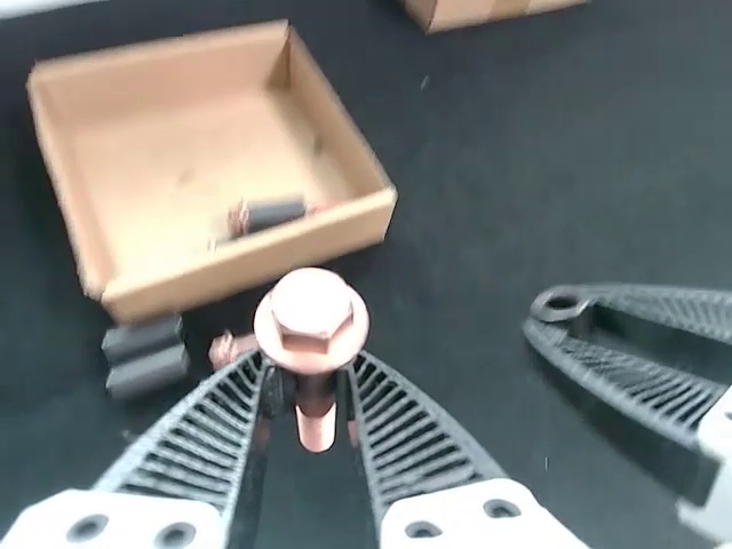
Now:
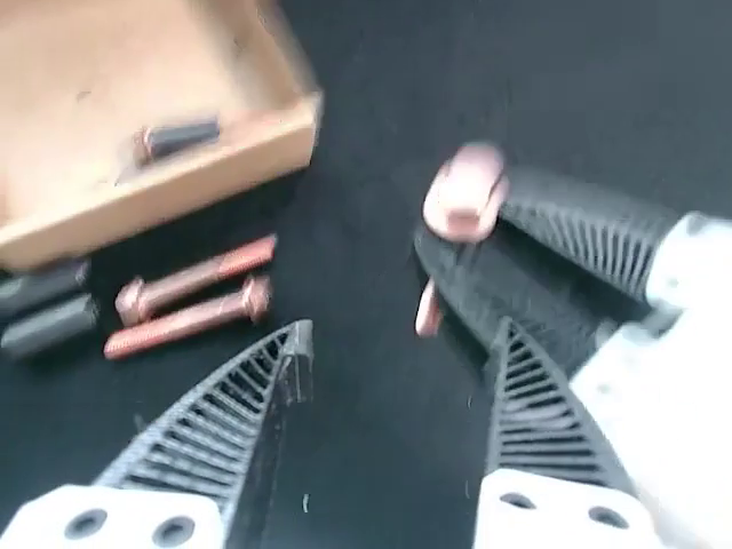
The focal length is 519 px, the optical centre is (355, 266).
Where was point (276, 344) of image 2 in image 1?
on the gripper
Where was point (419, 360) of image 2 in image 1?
hidden
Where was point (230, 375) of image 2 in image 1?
on the gripper
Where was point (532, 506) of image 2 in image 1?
on the gripper
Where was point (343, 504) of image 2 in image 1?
out of view
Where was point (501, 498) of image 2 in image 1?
on the gripper
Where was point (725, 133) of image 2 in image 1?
out of view
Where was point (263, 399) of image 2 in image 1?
on the gripper
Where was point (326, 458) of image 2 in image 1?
out of view
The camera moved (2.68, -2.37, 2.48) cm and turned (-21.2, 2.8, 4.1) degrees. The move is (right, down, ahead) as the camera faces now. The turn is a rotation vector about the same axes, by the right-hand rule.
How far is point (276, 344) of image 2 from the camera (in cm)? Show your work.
Match in image 1: it moves with the camera, so can't triangulate
Depth by eye ~ 11.8 cm
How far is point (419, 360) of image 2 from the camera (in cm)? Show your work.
Match in image 1: hidden, so can't triangulate
Depth by eye ~ 24.7 cm
